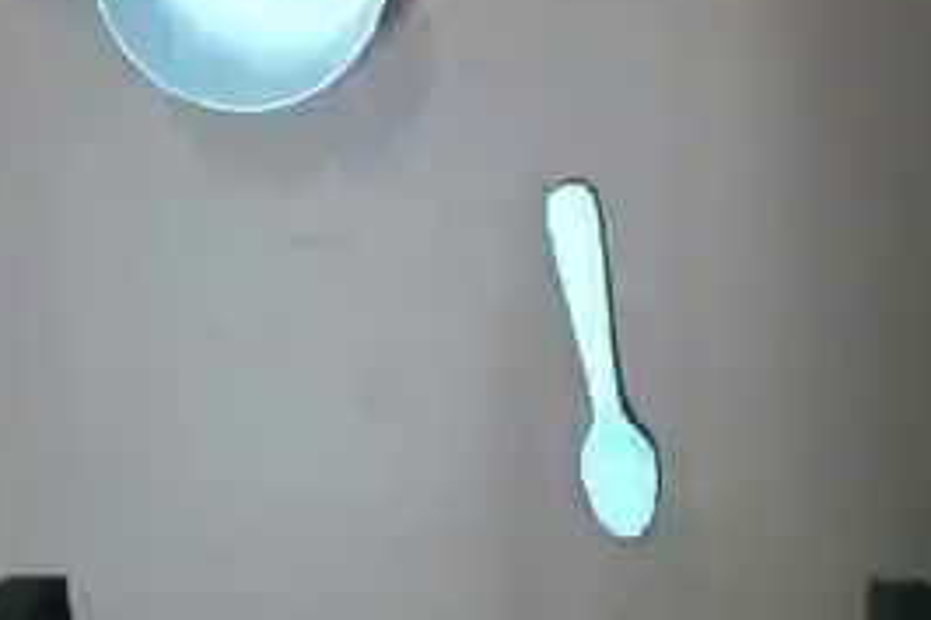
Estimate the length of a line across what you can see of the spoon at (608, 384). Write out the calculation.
Actual size: about 16.3 cm
Endpoints: (581, 184), (630, 538)
Size in the image = sqrt((630 - 581)^2 + (538 - 184)^2) = 357 px
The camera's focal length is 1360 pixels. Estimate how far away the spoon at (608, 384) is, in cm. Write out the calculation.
Distance = focal length * actual size / size in the image = 1360 * 16.3 / 357 = 62.1 cm
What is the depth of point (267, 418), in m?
0.615
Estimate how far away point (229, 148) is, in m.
0.597
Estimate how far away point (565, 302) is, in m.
0.601
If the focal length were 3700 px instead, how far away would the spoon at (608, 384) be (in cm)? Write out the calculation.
Distance = focal length * actual size / size in the image = 3700 * 16.3 / 357 = 168.9 cm
